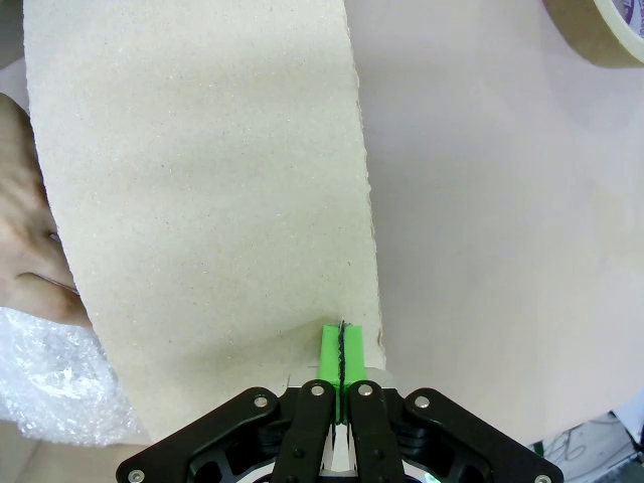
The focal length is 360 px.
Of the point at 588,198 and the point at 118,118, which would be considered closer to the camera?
the point at 118,118

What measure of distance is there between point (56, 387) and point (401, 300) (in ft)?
0.986

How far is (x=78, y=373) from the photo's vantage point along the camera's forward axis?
0.791ft

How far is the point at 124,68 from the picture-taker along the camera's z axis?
0.319 ft

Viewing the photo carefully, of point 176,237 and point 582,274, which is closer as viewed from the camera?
point 176,237

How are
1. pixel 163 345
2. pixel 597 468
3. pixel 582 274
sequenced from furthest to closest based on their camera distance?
pixel 597 468 > pixel 582 274 > pixel 163 345

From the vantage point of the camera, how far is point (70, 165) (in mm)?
104

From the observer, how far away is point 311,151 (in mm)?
120

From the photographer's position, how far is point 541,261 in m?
0.235

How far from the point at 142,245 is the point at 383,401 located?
0.318ft

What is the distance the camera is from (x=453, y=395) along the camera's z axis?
27.4cm

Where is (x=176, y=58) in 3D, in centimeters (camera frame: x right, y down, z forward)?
(-4.7, -6.2, 10.0)

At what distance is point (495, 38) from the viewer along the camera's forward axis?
18.1 cm

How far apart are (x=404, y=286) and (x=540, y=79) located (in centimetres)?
16.7

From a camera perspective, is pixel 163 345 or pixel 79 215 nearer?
pixel 79 215

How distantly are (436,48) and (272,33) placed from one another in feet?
0.407

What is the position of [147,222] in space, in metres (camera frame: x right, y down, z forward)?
(-0.062, -0.009, 0.118)

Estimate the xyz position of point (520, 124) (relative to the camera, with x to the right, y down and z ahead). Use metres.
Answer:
(0.126, -0.080, 0.200)

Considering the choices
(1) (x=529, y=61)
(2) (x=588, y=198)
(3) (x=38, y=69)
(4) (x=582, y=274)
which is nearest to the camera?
(3) (x=38, y=69)

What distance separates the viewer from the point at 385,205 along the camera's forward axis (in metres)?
0.216

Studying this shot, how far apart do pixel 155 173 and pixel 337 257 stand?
0.236ft

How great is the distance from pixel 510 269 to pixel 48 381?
1.271ft

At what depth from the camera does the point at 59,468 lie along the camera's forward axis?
0.243m
